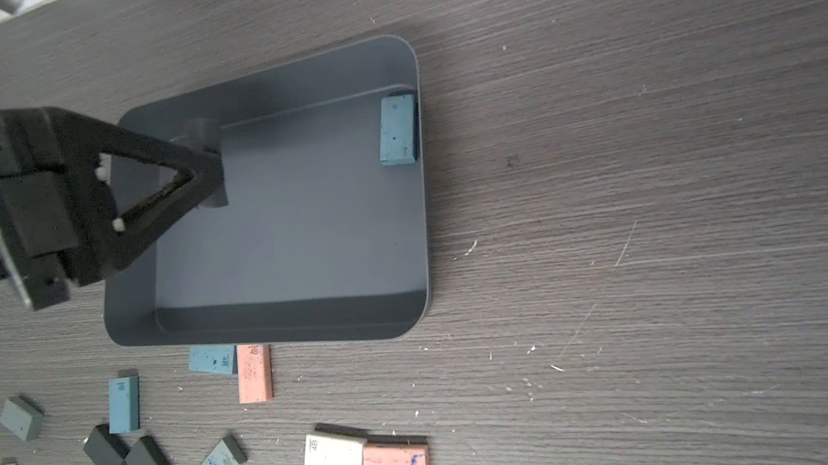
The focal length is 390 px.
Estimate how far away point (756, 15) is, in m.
0.224
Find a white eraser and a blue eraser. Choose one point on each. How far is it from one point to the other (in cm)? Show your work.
White eraser: at (332, 454), depth: about 27.4 cm
Blue eraser: at (397, 107), depth: about 27.9 cm
Gap across the image: about 23.4 cm
Depth gap = 27.9 - 27.4 = 0.5 cm
Distance = sqrt(gap across the image^2 + depth gap^2) = sqrt(23.4^2 + 0.5^2) = 23.4 cm
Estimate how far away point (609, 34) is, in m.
0.250
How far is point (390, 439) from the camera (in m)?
0.271
